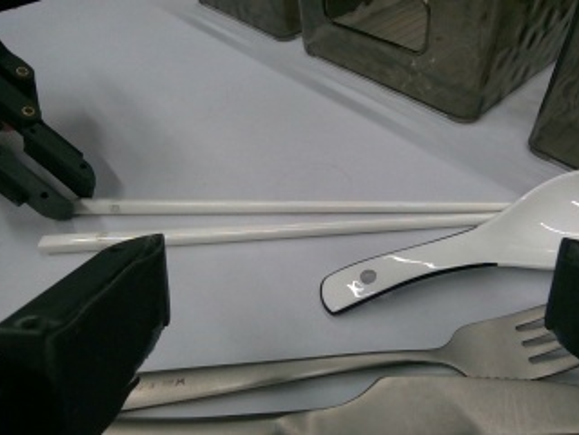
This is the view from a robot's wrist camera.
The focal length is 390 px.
depth to the spoon seen at (512,236): 16.2 cm.
depth of the spot at pixel (301,327): 15.6 cm.
deeper object, the spot at pixel (402,29) vs the spot at pixel (187,218): The spot at pixel (402,29).
estimated depth of the spot at pixel (469,414): 12.4 cm.
nearest to cam (the spot at pixel (129,236)|the spot at pixel (237,292)): The spot at pixel (237,292).
the spot at pixel (187,218) → the spoon seen at (512,236) length: 15.5 cm.
the spot at pixel (547,383) depth estimate: 12.2 cm.
